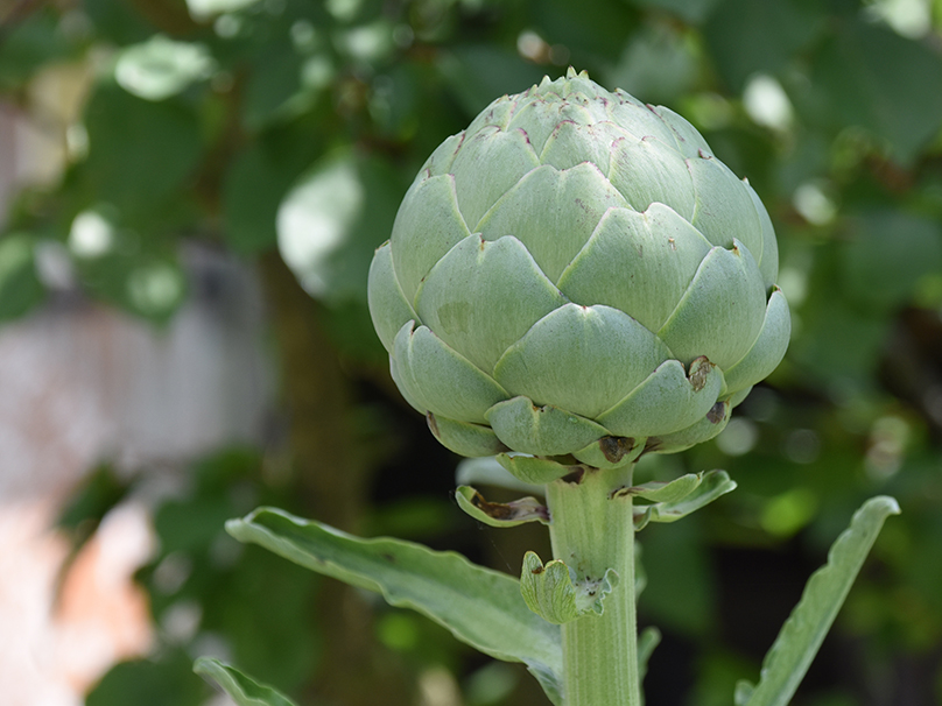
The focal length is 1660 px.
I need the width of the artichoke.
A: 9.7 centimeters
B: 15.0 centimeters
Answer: A
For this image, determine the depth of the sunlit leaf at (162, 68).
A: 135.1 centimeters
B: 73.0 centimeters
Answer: B
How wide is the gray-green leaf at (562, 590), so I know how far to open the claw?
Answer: 1.4 centimeters.
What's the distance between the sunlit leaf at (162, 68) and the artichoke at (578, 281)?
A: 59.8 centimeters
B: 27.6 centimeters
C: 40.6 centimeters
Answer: C
